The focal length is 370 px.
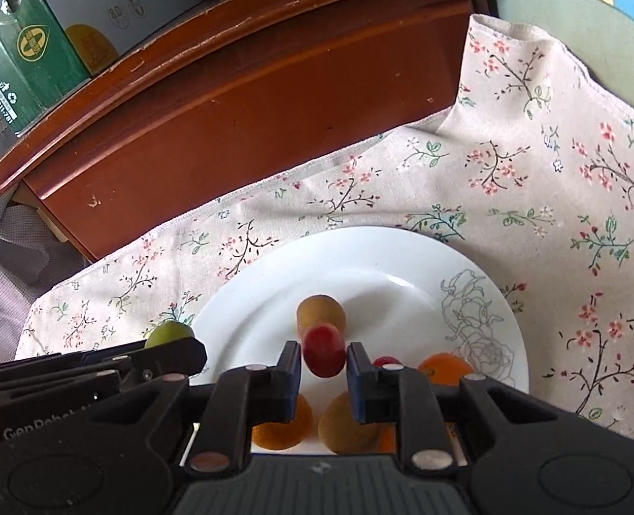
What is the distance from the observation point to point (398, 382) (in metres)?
0.093

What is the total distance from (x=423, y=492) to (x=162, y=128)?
305 millimetres

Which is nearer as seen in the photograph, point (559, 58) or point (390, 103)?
point (559, 58)

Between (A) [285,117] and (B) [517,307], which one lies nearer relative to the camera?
(B) [517,307]

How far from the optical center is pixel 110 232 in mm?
350

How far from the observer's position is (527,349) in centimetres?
17.1

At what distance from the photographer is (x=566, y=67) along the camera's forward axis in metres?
0.168

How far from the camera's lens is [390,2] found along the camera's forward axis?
22.2cm

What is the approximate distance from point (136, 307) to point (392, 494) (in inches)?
12.02

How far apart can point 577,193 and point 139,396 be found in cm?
25.8

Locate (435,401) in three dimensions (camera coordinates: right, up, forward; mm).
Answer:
(27, -32, 78)

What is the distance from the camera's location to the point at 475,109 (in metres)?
0.268

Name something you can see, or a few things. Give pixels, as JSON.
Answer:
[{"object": "green carton", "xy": [15, 38]}]

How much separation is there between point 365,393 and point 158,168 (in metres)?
0.285

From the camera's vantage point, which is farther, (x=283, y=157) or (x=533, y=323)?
(x=283, y=157)

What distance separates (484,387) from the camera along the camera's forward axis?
7.9 centimetres

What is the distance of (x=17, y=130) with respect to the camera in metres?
0.245

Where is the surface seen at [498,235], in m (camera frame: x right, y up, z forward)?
(0.111, 0.014, 0.214)
